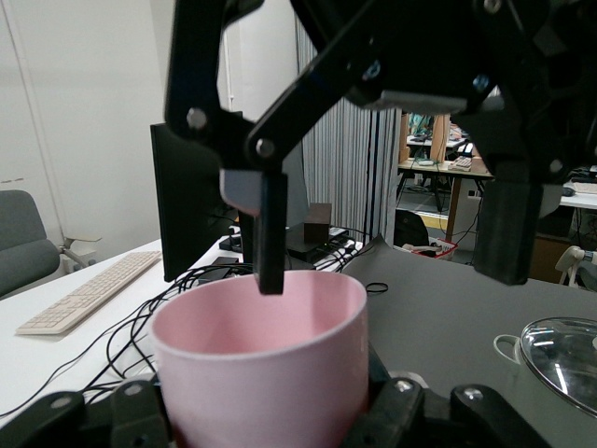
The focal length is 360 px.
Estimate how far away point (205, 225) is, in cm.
88.5
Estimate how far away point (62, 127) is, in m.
1.991
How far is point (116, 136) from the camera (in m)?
2.250
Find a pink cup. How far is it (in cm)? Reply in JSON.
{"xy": [259, 371], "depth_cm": 8.8}
